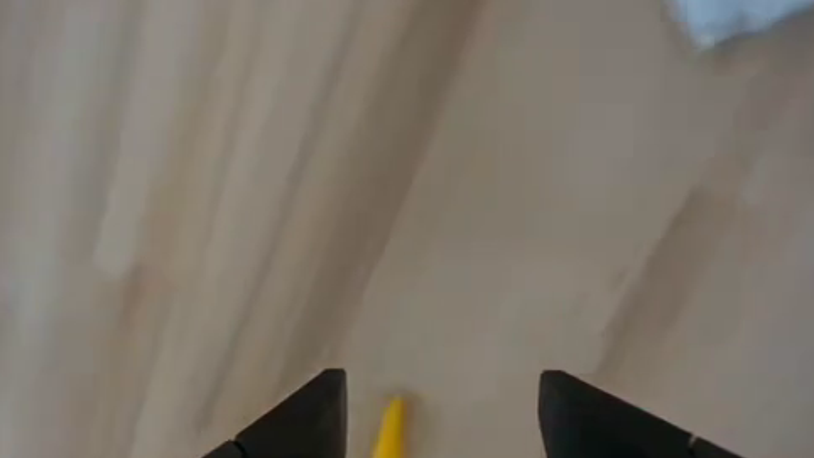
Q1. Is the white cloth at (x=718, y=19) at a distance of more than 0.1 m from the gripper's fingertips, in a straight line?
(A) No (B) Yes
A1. (B) Yes

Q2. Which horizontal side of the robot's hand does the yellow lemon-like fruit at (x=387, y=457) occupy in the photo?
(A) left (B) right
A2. (A) left

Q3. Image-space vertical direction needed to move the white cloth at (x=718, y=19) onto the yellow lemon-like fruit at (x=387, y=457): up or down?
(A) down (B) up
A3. (A) down

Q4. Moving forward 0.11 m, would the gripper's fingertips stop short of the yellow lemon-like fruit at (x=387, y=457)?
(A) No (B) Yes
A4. (B) Yes

